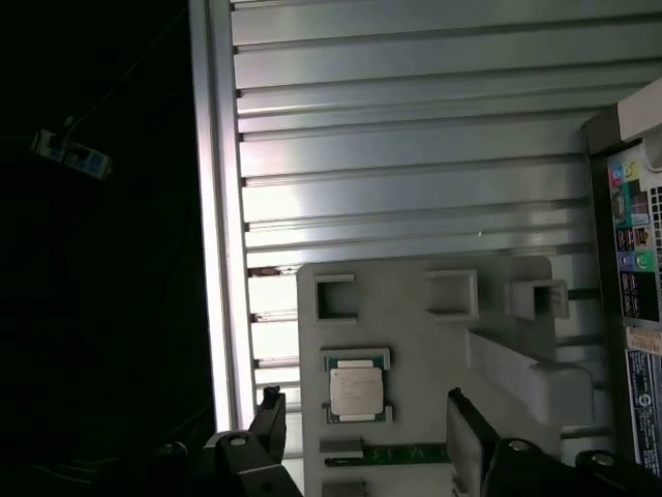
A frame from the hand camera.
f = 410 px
i need the depth for the ribbed metal table @ 414,155
A. 243 millimetres B. 356 millimetres
Answer: B. 356 millimetres
i need the depth for the chip @ 357,390
A. 686 millimetres B. 332 millimetres
Answer: B. 332 millimetres
i need the depth for the grey holder @ 414,311
A. 347 millimetres B. 658 millimetres
Answer: A. 347 millimetres
i need the depth for point 522,237
A. 353 millimetres B. 188 millimetres
Answer: A. 353 millimetres
i need the depth for point 306,447
A. 749 millimetres B. 74 millimetres C. 346 millimetres D. 159 millimetres
Answer: C. 346 millimetres
